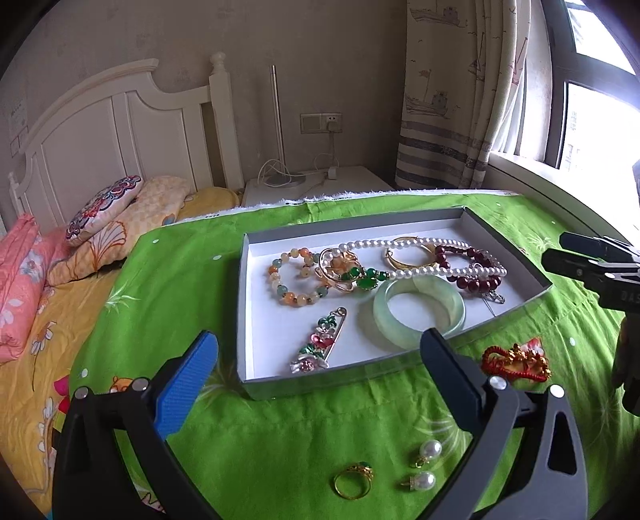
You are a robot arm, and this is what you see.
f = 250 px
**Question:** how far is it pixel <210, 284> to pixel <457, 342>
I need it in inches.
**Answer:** Somewhere around 9.0in.

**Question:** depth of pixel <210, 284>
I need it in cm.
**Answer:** I'd say 23.5cm.

